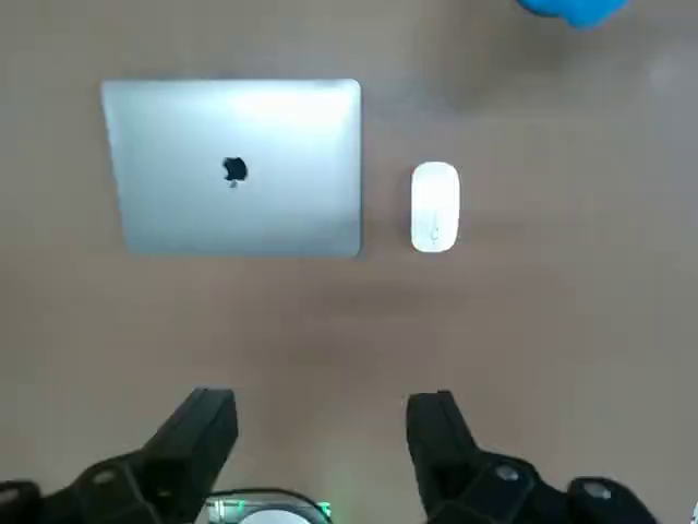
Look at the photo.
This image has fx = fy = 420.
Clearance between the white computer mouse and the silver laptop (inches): 2.4
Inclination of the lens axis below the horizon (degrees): 74
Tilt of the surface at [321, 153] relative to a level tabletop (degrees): 0
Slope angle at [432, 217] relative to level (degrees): 1
